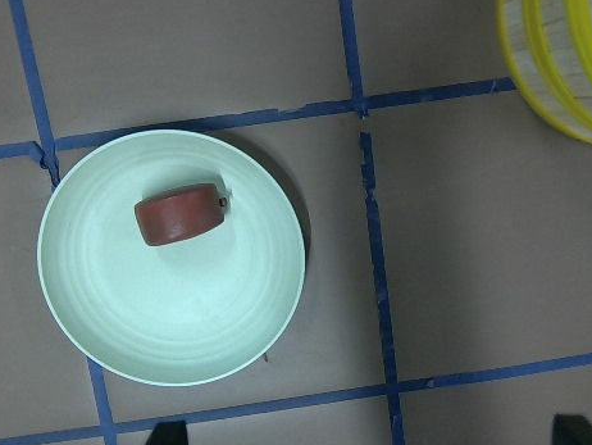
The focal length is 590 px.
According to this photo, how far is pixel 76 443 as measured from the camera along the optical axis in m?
0.51

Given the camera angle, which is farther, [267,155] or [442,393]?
[442,393]

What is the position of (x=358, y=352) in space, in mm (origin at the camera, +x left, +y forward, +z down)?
(-52, 498, 109)

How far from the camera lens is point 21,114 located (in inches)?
18.05

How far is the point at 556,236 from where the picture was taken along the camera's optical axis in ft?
1.58

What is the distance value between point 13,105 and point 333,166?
0.813ft

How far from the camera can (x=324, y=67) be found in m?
0.45

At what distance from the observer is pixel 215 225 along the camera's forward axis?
44.6 cm

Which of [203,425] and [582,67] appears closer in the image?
[582,67]

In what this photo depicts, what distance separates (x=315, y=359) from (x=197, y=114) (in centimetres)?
22.2

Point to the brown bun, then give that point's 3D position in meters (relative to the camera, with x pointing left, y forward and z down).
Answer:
[178, 216], at (0.084, 0.429, -0.005)

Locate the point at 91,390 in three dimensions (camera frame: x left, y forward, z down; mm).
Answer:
(170, 501, 140)

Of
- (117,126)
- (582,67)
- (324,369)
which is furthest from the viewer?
(324,369)

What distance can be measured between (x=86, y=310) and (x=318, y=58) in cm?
26.8

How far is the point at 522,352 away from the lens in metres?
0.50

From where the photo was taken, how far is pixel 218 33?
449 millimetres

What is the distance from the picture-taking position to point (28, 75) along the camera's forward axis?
1.487ft

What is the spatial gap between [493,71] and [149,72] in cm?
26.5
